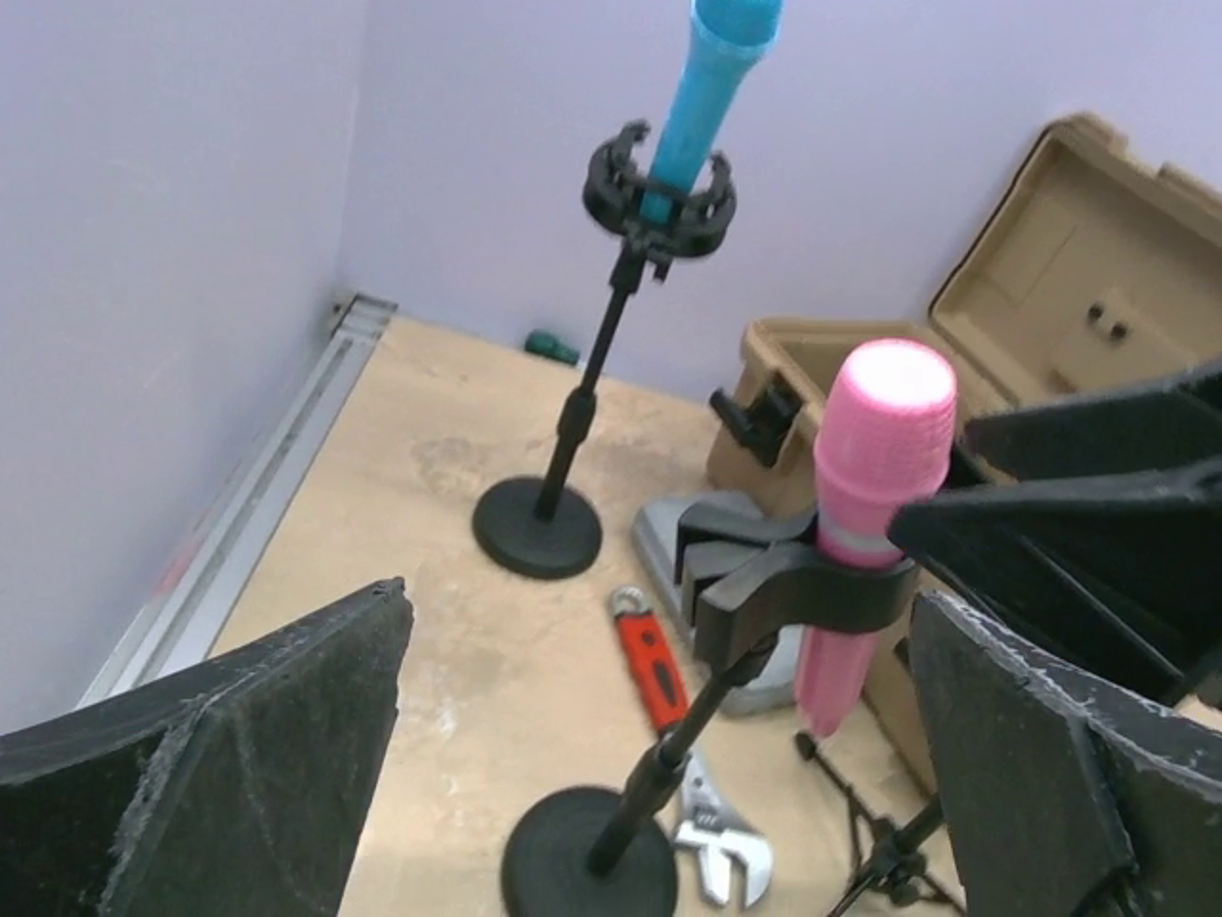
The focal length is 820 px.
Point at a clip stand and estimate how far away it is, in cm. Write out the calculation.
Position in the image: (539, 530)
Opposite edges: (510, 570), (662, 186)
Span in pixels = sqrt((662 - 510)**2 + (570 - 186)**2) = 413 px
Actual span ~ 31.5 cm
Depth = focal length * actual span / span in pixels = 820 * 31.5 / 413 = 62.5 cm
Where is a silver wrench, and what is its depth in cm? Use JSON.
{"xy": [713, 830], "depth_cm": 53.9}
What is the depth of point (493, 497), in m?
0.69
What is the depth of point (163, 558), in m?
0.58
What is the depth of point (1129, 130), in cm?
76.4
